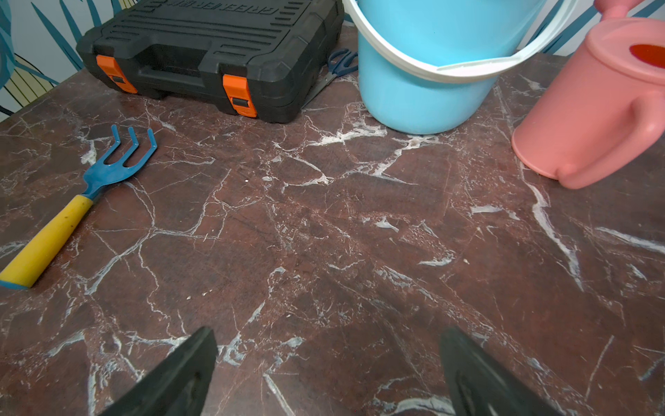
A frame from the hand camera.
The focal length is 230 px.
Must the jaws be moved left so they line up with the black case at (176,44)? yes
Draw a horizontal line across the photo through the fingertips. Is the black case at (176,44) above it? Yes.
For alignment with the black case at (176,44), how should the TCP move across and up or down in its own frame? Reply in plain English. To line the gripper up with the black case at (176,44) in its own frame, it should move 226 mm to the left and 132 mm up.
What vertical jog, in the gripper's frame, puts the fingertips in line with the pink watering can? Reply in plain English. In the end effector frame, the vertical misalignment between the approach axis and the pink watering can is 56 mm up.
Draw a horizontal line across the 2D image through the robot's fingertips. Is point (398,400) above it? No.
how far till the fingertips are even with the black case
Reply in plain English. Along the tool axis, the black case sits beyond the tool tip by 345 mm.
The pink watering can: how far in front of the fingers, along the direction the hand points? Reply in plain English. The fingertips would draw even with the pink watering can after a forward move of 168 mm.
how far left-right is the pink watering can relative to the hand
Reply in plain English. The lateral move that lines the hand up with the pink watering can is 250 mm to the right.
